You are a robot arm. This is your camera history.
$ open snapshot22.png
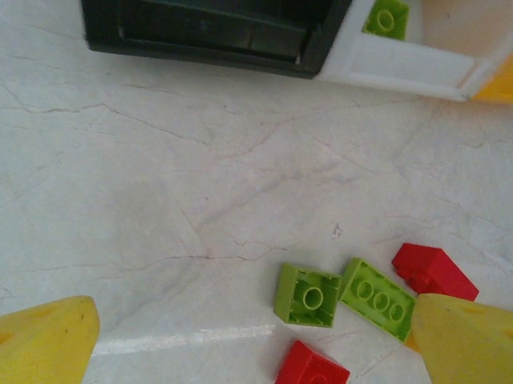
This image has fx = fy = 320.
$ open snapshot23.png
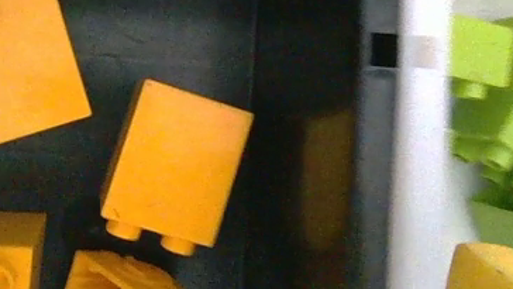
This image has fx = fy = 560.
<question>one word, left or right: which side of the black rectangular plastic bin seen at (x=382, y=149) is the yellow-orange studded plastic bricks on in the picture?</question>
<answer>Left</answer>
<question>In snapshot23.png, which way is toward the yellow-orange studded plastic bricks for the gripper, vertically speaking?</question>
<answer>Up</answer>
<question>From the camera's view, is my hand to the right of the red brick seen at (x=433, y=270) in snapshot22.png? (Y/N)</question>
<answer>N</answer>
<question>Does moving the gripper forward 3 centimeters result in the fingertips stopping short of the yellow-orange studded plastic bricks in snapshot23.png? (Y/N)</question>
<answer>Y</answer>
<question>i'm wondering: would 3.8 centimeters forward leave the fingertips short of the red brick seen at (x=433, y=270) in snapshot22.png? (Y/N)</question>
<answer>Y</answer>
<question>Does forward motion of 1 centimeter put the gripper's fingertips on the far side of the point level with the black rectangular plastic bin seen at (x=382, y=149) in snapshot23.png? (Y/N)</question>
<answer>N</answer>
